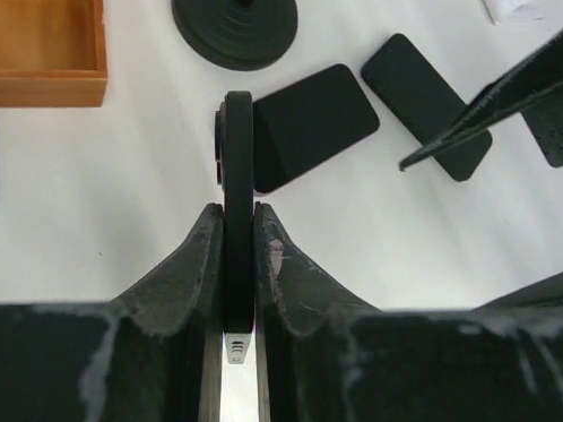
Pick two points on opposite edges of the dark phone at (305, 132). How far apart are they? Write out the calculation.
Real span ≈ 6.9 cm
Opposite edges: (281, 90), (322, 162)
Apparent span = sqrt((322 - 281)^2 + (162 - 90)^2) = 83 px
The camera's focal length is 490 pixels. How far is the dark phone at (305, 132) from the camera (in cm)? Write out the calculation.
Distance = focal length * real span / apparent span = 490 * 6.9 / 83 = 40.7 cm
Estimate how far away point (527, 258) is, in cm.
46.2
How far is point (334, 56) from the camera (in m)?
0.450
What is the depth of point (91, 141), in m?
0.350
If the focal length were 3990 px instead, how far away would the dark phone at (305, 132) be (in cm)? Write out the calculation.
Distance = focal length * real span / apparent span = 3990 * 6.9 / 83 = 331.7 cm
